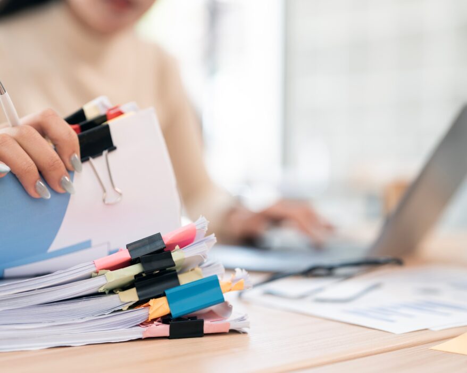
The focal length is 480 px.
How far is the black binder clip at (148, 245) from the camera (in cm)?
38.5
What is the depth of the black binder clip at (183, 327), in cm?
39.7
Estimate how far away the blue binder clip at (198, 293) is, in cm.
39.7
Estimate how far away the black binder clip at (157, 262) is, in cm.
38.7
